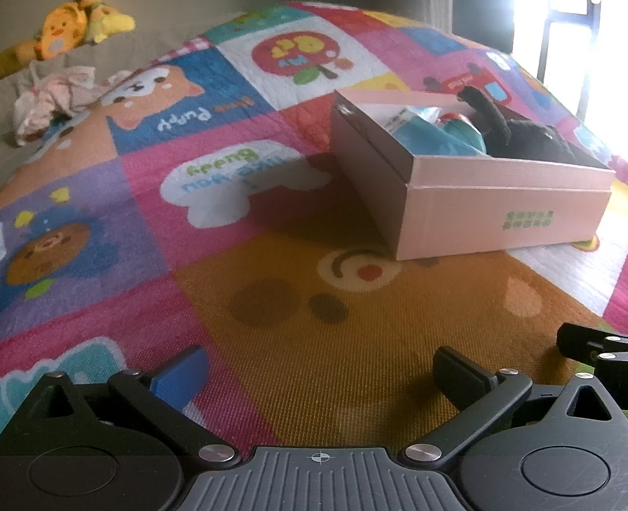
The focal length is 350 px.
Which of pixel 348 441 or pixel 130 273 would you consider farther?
pixel 130 273

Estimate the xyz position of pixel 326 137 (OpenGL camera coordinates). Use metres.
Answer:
(0.014, 0.133, -0.381)

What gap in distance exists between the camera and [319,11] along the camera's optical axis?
1.732 ft

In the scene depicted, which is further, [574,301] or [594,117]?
[594,117]

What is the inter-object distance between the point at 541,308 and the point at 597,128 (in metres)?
2.921

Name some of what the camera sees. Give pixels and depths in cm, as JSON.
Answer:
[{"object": "box", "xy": [506, 205], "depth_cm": 19.5}]

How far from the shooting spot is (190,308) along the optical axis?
0.587 ft

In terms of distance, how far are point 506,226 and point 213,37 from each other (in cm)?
52.0

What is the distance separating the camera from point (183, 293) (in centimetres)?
18.9

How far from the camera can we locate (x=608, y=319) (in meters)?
0.164

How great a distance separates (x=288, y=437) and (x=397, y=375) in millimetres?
55

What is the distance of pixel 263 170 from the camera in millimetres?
321

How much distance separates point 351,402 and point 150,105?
39.5 centimetres

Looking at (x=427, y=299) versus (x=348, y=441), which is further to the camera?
(x=427, y=299)

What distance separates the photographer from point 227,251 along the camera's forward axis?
22.0 cm

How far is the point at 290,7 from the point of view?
1.777 feet

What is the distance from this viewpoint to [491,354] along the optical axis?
5.97 inches

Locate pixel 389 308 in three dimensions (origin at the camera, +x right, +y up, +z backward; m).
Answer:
(0.039, -0.027, -0.179)
